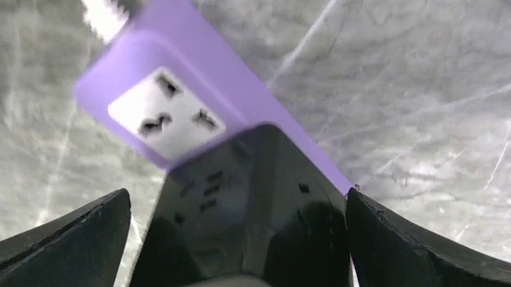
### If the purple power strip were pushed directly away from the centre of the photo, which way would it move in the image, left or right? Format: JSON
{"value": "left"}

### Which way should the purple power strip be pushed to move it toward the middle of the photo, right or left? Format: JSON
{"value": "right"}

